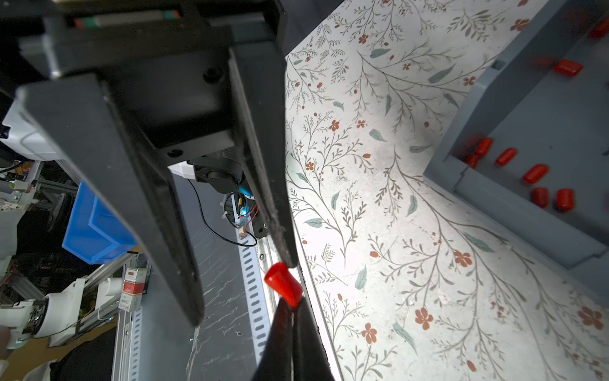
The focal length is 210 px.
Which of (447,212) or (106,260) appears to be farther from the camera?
(106,260)

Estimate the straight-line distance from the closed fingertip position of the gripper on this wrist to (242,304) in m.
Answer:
0.322

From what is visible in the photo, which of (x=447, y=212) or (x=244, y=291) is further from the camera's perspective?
(x=244, y=291)

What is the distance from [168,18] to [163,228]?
6.1 centimetres

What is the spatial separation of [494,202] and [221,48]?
242 mm

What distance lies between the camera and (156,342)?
46.1 centimetres

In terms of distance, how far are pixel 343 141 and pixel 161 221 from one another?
317mm

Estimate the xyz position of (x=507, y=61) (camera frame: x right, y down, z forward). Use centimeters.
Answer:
(15.8, -8.7, 15.8)

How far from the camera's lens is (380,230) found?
28.2 centimetres

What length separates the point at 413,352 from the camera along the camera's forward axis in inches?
9.04

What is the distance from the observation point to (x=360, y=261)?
285 millimetres

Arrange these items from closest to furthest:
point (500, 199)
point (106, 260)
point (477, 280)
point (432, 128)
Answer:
point (500, 199) → point (477, 280) → point (432, 128) → point (106, 260)

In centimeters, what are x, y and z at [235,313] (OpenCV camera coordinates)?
(-10.5, 20.6, 37.4)

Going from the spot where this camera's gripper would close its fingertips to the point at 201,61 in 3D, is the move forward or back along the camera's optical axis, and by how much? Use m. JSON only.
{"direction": "back", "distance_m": 0.023}

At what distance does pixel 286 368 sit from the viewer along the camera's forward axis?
0.195ft

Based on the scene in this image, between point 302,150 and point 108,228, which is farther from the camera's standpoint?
point 108,228

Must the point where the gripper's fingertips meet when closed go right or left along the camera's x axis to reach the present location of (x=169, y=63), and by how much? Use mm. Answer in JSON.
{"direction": "left", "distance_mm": 40}

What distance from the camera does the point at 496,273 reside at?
213 millimetres

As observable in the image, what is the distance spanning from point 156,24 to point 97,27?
0.014 m

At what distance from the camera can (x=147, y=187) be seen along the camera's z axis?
6.9cm

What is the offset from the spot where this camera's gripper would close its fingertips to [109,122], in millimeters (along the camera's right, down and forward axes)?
(-54, -68, -34)

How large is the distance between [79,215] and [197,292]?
67.6 cm

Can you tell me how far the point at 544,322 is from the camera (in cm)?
18.9

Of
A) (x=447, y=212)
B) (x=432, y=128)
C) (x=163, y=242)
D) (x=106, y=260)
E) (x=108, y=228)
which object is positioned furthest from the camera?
(x=106, y=260)

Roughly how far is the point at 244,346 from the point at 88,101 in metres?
0.389

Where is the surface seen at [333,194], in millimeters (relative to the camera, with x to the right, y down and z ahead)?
(60, 11, 334)

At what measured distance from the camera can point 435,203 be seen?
0.845ft
